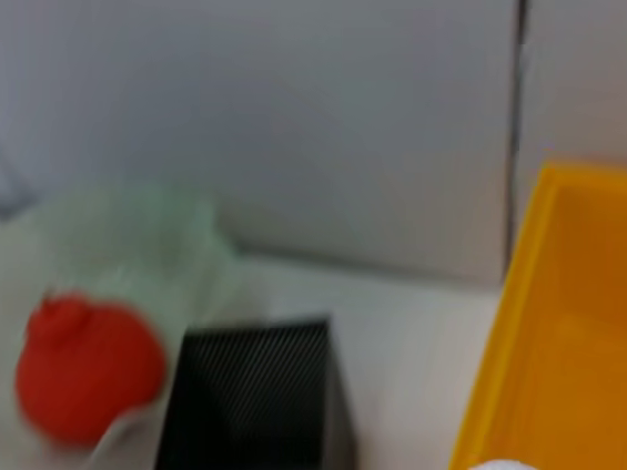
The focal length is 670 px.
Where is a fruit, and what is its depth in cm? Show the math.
Pixel: (86, 370)
Opposite edges: (76, 447), (105, 302)
Size in pixels = √((105 - 76)² + (447 - 302)²) = 148 px
Actual size ≈ 8.4 cm
Depth = focal length · actual size / size in pixels = 670 · 8.4 / 148 = 38.0 cm
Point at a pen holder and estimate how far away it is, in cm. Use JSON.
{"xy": [252, 392], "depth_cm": 35.4}
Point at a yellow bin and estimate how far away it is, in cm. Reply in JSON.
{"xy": [586, 315], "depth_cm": 40.4}
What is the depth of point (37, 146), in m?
0.507
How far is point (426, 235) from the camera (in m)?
0.439
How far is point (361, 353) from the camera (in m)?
0.426
